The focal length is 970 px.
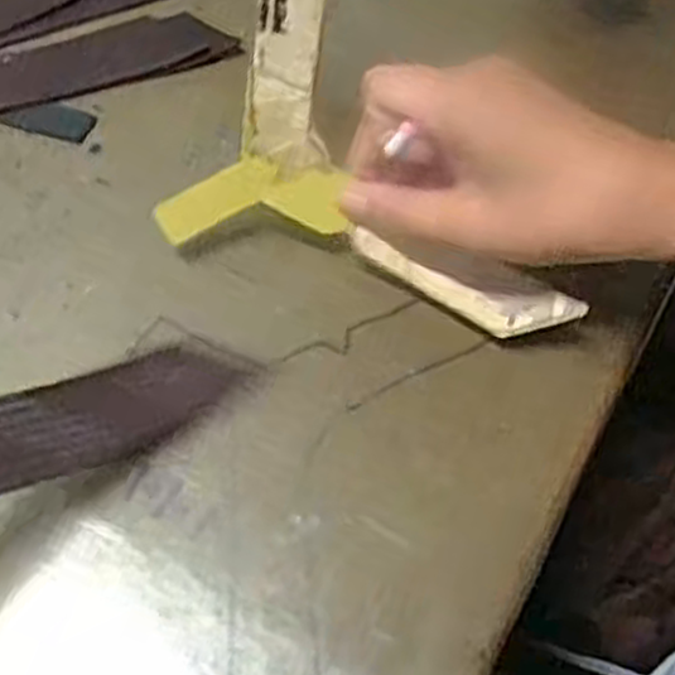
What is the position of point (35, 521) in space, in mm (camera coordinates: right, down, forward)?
(-107, 64, 349)

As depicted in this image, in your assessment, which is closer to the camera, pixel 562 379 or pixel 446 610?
pixel 446 610

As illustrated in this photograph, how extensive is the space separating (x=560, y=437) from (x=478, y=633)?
7.7cm

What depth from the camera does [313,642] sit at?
336 millimetres

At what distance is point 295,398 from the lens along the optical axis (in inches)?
14.62

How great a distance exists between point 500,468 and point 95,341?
6.36 inches

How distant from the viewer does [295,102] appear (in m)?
0.36

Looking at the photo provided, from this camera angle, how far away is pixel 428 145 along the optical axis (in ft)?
1.11

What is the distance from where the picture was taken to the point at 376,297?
39.0 centimetres

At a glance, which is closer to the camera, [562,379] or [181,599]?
[181,599]

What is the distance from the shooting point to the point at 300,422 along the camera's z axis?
0.37m

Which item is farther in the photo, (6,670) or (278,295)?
(278,295)

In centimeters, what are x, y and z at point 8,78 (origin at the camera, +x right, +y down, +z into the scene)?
(-15.2, -11.9, 43.4)

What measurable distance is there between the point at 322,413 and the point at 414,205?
85 millimetres

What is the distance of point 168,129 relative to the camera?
422mm

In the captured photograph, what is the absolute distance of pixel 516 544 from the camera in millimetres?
347

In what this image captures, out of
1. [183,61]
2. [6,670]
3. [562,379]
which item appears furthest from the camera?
[183,61]

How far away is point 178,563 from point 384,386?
0.324ft

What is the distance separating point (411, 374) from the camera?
379 mm

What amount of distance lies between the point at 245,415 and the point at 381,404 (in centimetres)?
5.1

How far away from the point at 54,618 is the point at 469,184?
0.673ft

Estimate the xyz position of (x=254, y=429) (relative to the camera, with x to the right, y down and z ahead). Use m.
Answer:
(-0.031, 0.033, 0.364)

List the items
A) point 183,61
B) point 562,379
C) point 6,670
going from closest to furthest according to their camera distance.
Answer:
point 6,670 < point 562,379 < point 183,61
